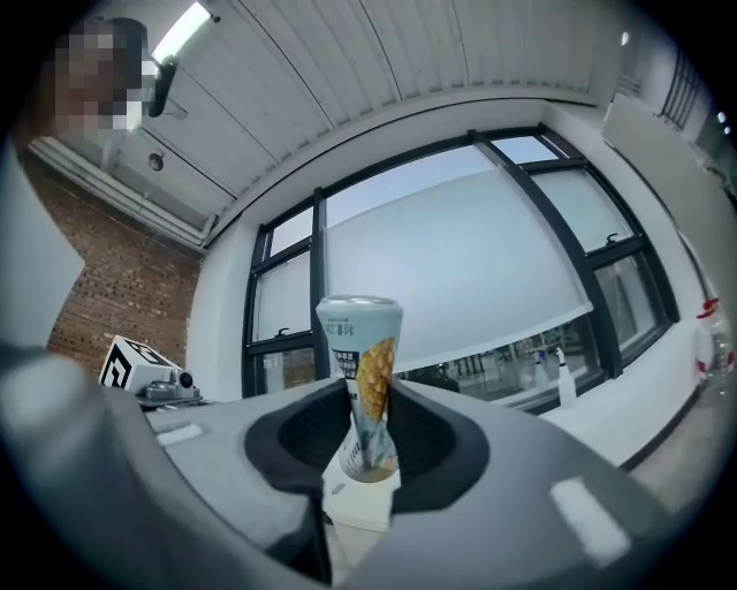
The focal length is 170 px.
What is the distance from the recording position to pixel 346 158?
141.2 cm

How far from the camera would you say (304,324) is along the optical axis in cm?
122.7

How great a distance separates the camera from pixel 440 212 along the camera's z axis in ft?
3.653

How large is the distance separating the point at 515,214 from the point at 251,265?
7.781 feet

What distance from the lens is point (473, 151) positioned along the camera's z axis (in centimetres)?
117.1

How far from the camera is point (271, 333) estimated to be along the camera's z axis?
1.345 meters

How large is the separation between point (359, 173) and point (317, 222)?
698 mm

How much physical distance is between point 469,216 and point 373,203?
2.537 feet

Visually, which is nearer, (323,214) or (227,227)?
(323,214)

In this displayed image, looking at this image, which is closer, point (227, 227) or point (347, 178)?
point (347, 178)

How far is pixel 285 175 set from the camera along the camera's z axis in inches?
58.15

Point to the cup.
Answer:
(364, 380)

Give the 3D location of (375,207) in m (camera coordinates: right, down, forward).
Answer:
(0.042, -0.711, 1.347)

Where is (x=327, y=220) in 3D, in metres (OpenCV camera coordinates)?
(-0.408, -0.690, 1.534)

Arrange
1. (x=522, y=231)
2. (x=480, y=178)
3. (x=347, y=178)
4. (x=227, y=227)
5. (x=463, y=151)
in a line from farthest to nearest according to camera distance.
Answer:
(x=227, y=227) > (x=347, y=178) > (x=463, y=151) > (x=480, y=178) > (x=522, y=231)

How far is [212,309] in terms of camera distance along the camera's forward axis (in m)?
1.298

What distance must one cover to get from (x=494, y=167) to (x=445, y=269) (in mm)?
1049

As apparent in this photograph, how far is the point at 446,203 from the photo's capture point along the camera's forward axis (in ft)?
3.669
